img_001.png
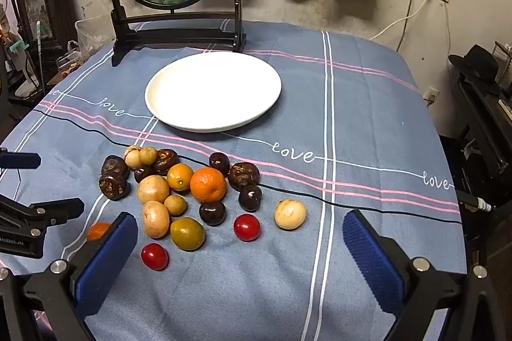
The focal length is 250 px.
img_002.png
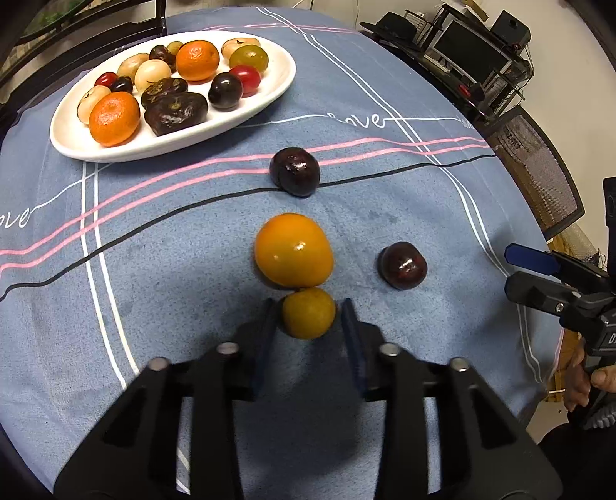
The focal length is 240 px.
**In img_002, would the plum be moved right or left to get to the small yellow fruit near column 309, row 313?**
left

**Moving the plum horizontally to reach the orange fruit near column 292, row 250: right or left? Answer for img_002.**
left

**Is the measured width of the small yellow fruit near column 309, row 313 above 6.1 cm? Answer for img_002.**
no

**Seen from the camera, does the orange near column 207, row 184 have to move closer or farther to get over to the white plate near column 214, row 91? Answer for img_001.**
farther

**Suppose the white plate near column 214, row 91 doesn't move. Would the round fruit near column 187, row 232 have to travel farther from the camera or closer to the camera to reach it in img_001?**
farther

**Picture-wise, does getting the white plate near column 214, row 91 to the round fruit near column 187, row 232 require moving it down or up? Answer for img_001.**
down

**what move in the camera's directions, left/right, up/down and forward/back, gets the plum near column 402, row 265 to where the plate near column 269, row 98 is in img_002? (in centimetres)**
left 8.6 cm, up 11.7 cm, forward 0.6 cm

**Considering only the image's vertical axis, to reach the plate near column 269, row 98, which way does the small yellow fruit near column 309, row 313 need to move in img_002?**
up

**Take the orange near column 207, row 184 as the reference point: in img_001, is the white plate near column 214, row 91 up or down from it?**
up

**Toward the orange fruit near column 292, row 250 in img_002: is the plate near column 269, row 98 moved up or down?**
down

